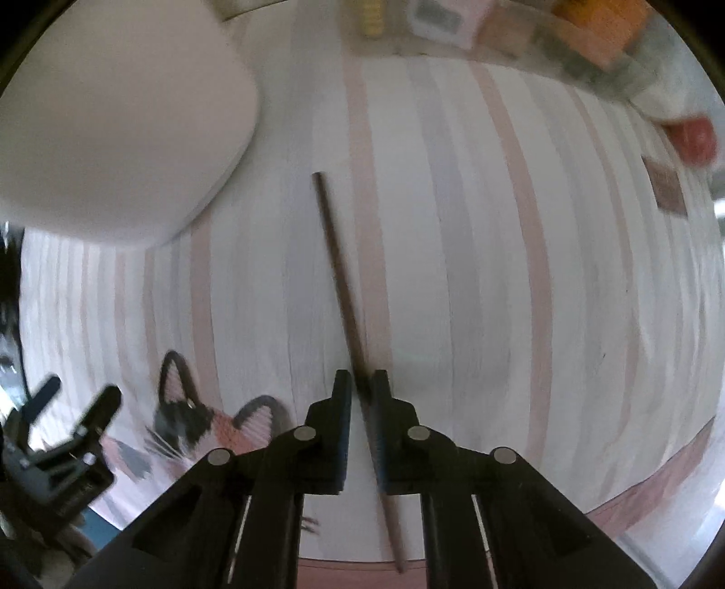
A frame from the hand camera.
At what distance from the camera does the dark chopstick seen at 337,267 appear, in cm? about 13.3 cm
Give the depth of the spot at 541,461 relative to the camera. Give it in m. about 0.124 m
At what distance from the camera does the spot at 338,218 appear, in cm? about 13.3 cm
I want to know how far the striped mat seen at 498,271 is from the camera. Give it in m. about 0.126 m
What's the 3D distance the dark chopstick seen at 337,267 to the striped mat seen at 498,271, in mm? about 80 mm
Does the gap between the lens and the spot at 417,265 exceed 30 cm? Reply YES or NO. NO
